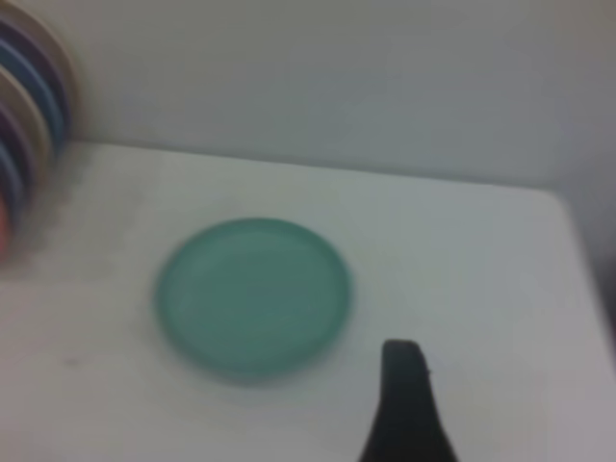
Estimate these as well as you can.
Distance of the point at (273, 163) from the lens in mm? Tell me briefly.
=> The point at (273, 163) lies at roughly 772mm from the camera.
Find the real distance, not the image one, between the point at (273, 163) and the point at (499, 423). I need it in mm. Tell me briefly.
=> The direct distance between the point at (273, 163) and the point at (499, 423) works out to 421mm.
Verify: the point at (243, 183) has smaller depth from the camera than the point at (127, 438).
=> no
